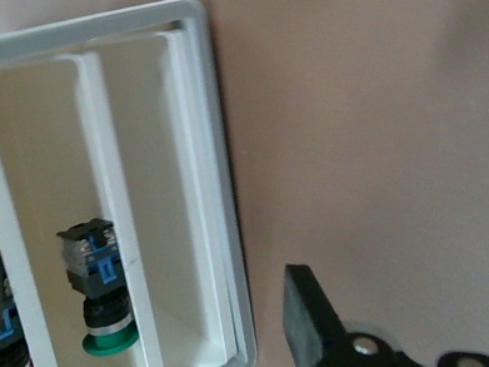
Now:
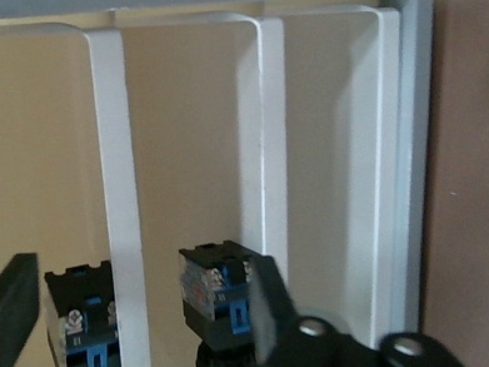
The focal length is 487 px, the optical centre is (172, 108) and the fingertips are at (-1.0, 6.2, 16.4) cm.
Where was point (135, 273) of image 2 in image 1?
[19, 251]
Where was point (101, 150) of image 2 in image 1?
out of view
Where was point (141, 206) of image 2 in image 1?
[17, 204]
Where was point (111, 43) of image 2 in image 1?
out of view
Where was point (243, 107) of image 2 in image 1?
[82, 117]
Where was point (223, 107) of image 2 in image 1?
[69, 119]
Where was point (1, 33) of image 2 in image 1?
out of view
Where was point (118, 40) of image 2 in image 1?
out of view
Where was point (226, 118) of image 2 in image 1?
[73, 127]
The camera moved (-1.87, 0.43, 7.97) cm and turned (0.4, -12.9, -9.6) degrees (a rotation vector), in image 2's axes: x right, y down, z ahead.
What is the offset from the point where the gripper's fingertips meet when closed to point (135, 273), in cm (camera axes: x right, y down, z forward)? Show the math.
Match in image 1: (19, 251)
Lens distortion: small
With the camera's turn undone = (19, 251) rotated by (-0.4, 12.9, 9.6) degrees = (112, 230)
Parallax in y = 230 − 273 = -43 px
Pixels from centre = 230 − 108 = 122 px
Depth = (focal length × move down − pixels from centre × move ahead) ÷ parallax = (487 × 0.43 − 122 × 7.97) ÷ (-43) = (209.41 − 972.34) ÷ (-43) = -762.93 ÷ (-43) = 17.7 cm
Right of the camera = (x − centre x) × depth ÷ focal length = (135 − 172) × 17.7 ÷ 487 = -1.3 cm
Down from the camera = (y − centre y) × depth ÷ focal length = (273 − 108) × 17.7 ÷ 487 = 6.0 cm
Offset = (right, down, depth) − fingertips = (-1.3, 6.0, 17.7) − (-1.0, 6.2, 16.4) = (-0.3, -0.2, 1.3) cm
Between the fingers? maybe
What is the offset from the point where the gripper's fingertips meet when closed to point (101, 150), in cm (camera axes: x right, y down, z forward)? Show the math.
Match in image 1: out of view, so can't triangulate
Depth by eye ≈ 16.9 cm
Right of the camera = (x − centre x) × depth ÷ focal length = (101 − 172) × 16.9 ÷ 487 = -2.5 cm
Down from the camera = (y − centre y) × depth ÷ focal length = (150 − 108) × 16.9 ÷ 487 = 1.5 cm
Offset = (right, down, depth) − fingertips = (-2.5, 1.5, 16.9) − (-1.0, 6.2, 16.4) = (-1.5, -4.7, 0.5) cm
Between the fingers? no
